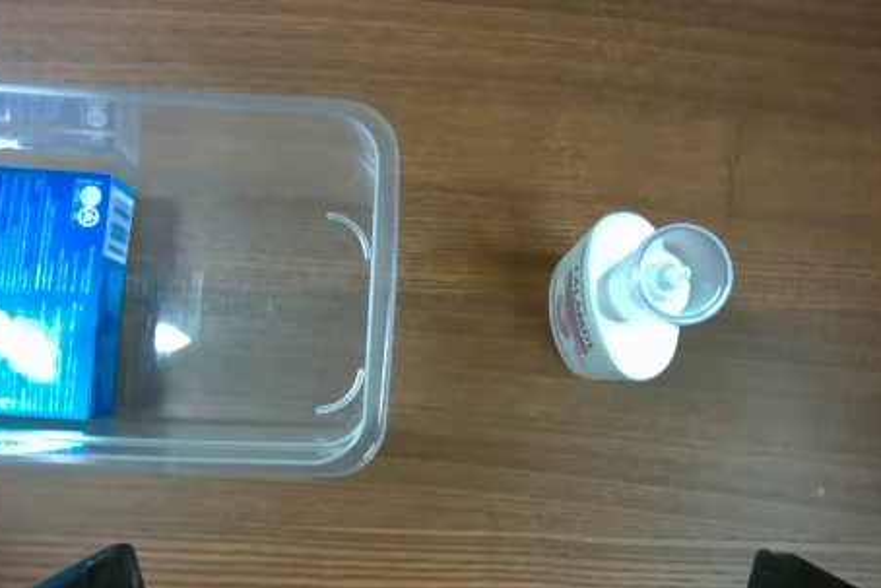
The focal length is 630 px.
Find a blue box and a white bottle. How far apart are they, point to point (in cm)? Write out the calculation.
Blue box: at (26, 229), depth: about 27.4 cm
White bottle: at (643, 282), depth: about 18.9 cm
Offset across the image: about 24.8 cm
Depth offset = 27.4 - 18.9 = 8.5 cm
Total distance = sqrt(offset across the image^2 + depth offset^2) = sqrt(24.8^2 + 8.5^2) = 26.2 cm
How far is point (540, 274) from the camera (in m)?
0.32
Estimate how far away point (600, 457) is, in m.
0.32
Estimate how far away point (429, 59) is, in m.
0.33
